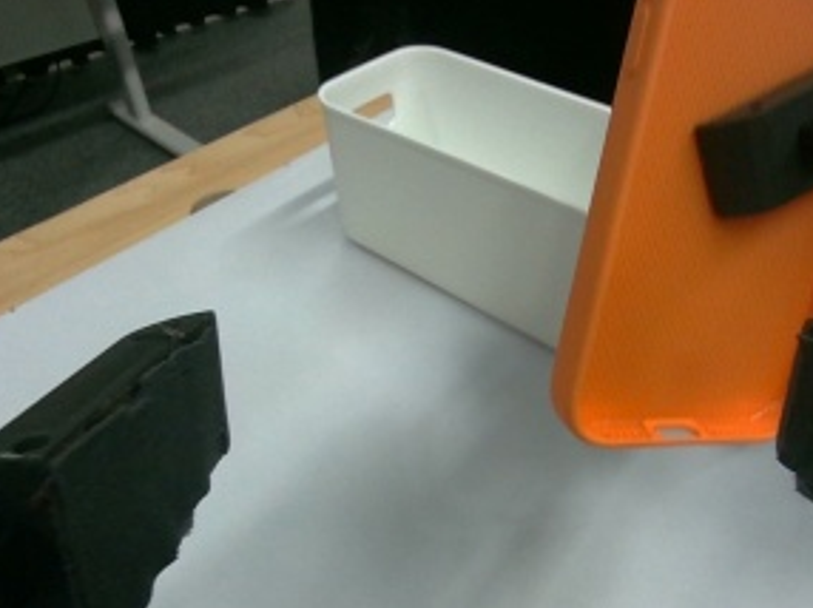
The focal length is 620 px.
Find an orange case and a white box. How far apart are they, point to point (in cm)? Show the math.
Orange case: pixel (700, 285), depth ≈ 14.5 cm
White box: pixel (473, 132), depth ≈ 38.7 cm
Difference across the image ≈ 11.9 cm
Depth difference = 38.7 - 14.5 = 24.2 cm
Total distance = √(difference across the image² + depth difference²) = √(11.9² + 24.2²) = 27.0 cm
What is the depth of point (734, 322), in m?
0.152
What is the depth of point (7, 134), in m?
1.694
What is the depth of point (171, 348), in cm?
7.9
